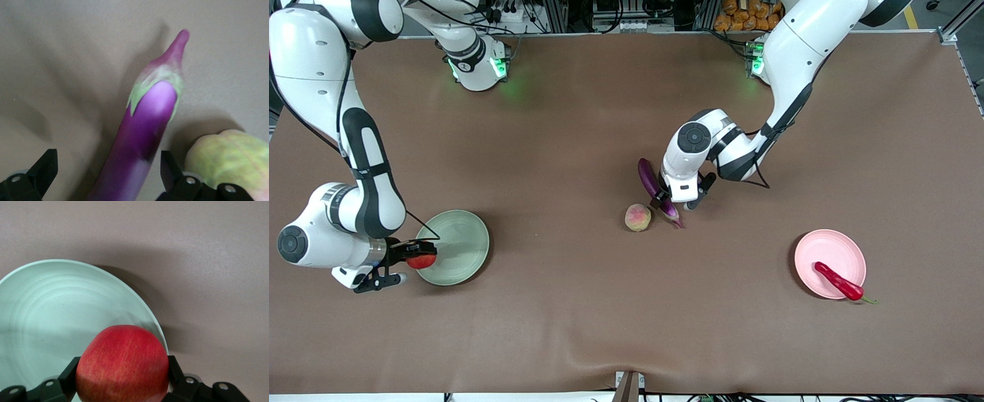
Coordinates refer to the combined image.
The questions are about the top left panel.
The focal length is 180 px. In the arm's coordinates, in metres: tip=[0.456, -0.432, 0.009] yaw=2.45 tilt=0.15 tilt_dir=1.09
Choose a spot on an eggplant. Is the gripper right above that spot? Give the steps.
Eggplant: at (149, 123)
Going straight down, the gripper lands at: (109, 161)
Gap right in the image ≈ 0.031 m
Gap up in the image ≈ 0.045 m
Image right, in the arm's axes = (cos(yaw), sin(yaw)) = (cos(2.45), sin(2.45)) = (-0.770, 0.638)
Image up, in the arm's axes = (-sin(yaw), cos(yaw)) = (-0.638, -0.770)
Move = gap right * image right + gap up * image up = 0.031 * (-0.770, 0.638) + 0.045 * (-0.638, -0.770) = (-0.053, -0.015) m
Target = tip + move = (0.456, -0.432) + (-0.053, -0.015) = (0.403, -0.447) m
Distance to move = sqrt((-0.053)^2 + (-0.015)^2) = 0.055 m
Lined up (within 0.02 m)? 0.055 >= 0.02, so no
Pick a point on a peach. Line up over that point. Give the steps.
Peach: at (229, 158)
Going straight down, the gripper lands at: (109, 161)
Gap right in the image ≈ 0.095 m
Gap up in the image ≈ 0.014 m
Image right, in the arm's axes = (cos(yaw), sin(yaw)) = (cos(2.45), sin(2.45)) = (-0.770, 0.638)
Image up, in the arm's axes = (-sin(yaw), cos(yaw)) = (-0.638, -0.770)
Move = gap right * image right + gap up * image up = 0.095 * (-0.770, 0.638) + 0.014 * (-0.638, -0.770) = (-0.082, 0.050) m
Target = tip + move = (0.456, -0.432) + (-0.082, 0.050) = (0.374, -0.382) m
Distance to move = sqrt((-0.082)^2 + 0.050^2) = 0.096 m
Lined up before moving (within 0.02 m)? 0.096 >= 0.02, so no
